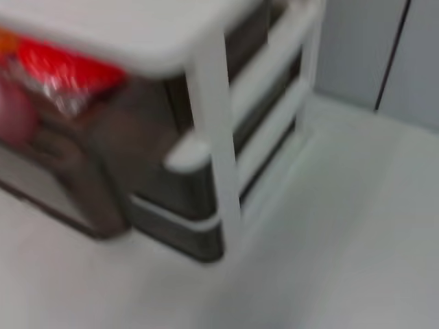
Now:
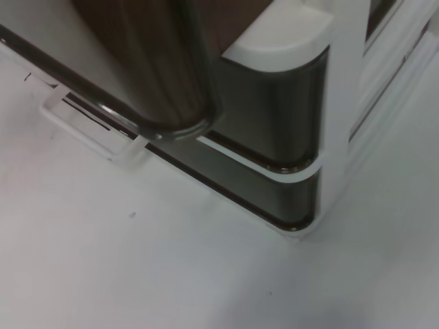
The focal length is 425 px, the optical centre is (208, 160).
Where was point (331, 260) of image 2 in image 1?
[237, 285]
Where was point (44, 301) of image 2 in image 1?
out of view
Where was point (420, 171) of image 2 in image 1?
[292, 222]
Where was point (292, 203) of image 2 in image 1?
[207, 243]
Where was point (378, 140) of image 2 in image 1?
[266, 202]
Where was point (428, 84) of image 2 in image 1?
[296, 165]
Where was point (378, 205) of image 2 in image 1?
[266, 246]
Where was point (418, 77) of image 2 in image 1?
[290, 160]
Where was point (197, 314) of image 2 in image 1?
out of view
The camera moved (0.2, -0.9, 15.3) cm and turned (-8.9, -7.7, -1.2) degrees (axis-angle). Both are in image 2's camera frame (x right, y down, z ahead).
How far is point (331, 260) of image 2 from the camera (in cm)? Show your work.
In image 1: (237, 285)
Lens distortion: small
With the camera's turn undone = (237, 285) rotated by (8.9, 7.7, 1.2) degrees = (292, 218)
Parallax in y = 218 - 260 = -42 px
Pixels from centre = 218 - 160 = 58 px
Depth = (focal length * move down - pixels from centre * move ahead) / parallax = (425 * (-0.9) - 58 * 15.3) / (-42) = (-382.5 - 887.4) / (-42) = -1269.9 / (-42) = 30.2 cm
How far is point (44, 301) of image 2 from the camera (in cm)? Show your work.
In image 1: out of view, so can't triangulate
Depth by eye ≈ 32.5 cm
